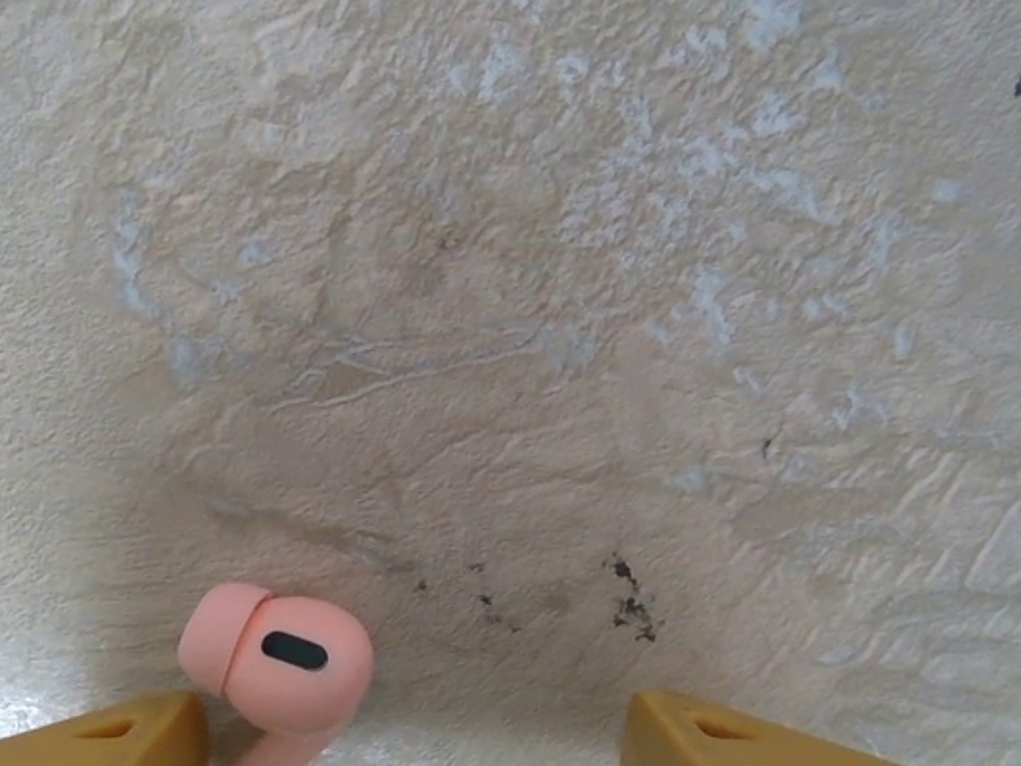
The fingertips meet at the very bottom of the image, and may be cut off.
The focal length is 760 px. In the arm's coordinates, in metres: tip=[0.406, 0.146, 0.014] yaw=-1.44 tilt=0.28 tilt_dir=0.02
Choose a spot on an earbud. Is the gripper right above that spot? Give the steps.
Earbud: pixel (288, 661)
Going straight down, the gripper lands at: (415, 722)
Error right in the image ≈ -0.015 m
Error up in the image ≈ 0.012 m
Image right, in the arm's axes = (cos(yaw), sin(yaw)) = (cos(-1.44), sin(-1.44)) = (0.130, -0.991)
Image up, in the arm's axes = (-sin(yaw), cos(yaw)) = (0.991, 0.130)
Move = error right × image right + error up × image up = -0.015 × (0.130, -0.991) + 0.012 × (0.991, 0.130) = (0.010, 0.016) m
New position = tip + move = (0.406, 0.146) + (0.010, 0.016) = (0.416, 0.162) m
Distance to move = √(0.010² + 0.016²) = 0.019 m
Lined up (within 0.02 m)? 0.019 < 0.02, so yes
